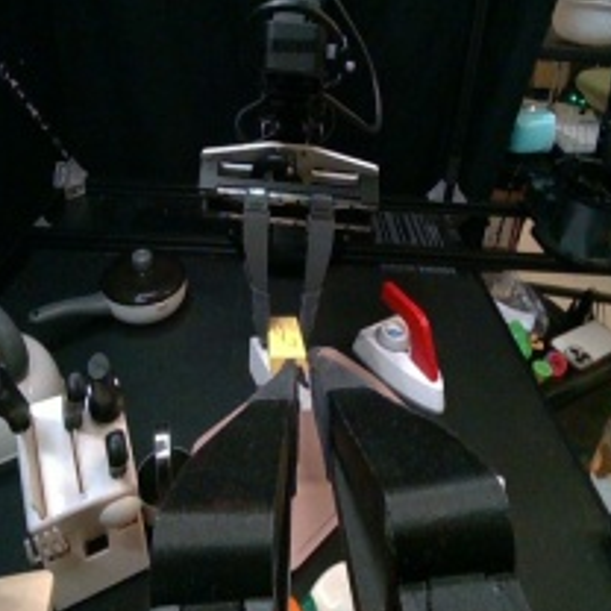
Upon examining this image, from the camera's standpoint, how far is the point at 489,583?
71 millimetres

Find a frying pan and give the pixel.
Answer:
(142,289)

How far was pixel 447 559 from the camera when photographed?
0.072 m

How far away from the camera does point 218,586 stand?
70 mm

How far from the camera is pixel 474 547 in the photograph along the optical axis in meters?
0.072

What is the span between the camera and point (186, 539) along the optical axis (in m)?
0.070
